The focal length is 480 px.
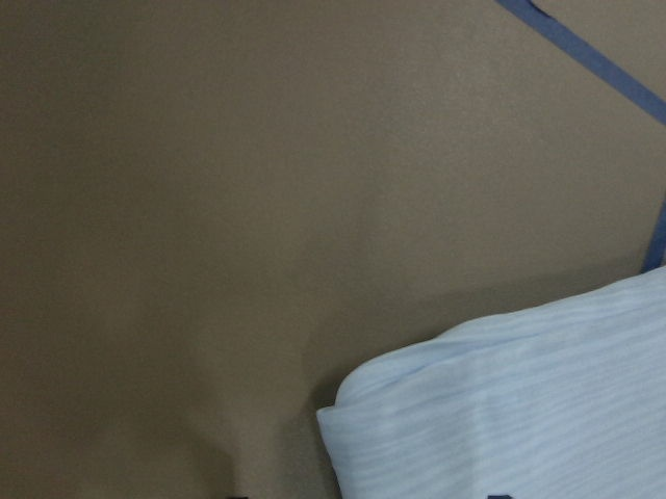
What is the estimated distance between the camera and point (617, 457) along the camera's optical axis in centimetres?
18.5

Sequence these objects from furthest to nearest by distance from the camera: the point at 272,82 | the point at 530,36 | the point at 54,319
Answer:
1. the point at 530,36
2. the point at 272,82
3. the point at 54,319

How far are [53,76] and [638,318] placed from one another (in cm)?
21.7

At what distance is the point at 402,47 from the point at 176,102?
0.080m

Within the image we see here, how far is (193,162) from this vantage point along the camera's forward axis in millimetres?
150

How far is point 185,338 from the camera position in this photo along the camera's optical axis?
14.7 centimetres

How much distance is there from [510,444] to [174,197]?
13.9cm

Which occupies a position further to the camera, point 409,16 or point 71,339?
point 409,16

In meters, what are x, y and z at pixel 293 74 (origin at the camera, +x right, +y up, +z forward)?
(-0.013, 0.059, 0.160)

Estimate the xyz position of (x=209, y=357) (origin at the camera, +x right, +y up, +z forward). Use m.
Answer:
(-0.038, -0.032, 0.149)

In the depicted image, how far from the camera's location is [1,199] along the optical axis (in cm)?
13.4

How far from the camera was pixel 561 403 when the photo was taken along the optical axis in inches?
6.90

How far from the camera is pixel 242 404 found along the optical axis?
0.152 m

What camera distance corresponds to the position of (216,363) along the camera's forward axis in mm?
150

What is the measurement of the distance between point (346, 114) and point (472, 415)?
110 mm

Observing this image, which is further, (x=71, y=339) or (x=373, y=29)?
(x=373, y=29)

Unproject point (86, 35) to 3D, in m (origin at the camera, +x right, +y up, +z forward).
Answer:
(-0.073, 0.064, 0.142)

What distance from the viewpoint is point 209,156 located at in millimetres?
152

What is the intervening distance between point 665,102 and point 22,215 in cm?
25.0

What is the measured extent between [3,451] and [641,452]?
0.726 ft

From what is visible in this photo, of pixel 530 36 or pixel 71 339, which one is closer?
pixel 71 339

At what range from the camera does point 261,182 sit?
0.513 ft

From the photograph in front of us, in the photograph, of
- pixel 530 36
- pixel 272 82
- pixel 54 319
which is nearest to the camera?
pixel 54 319
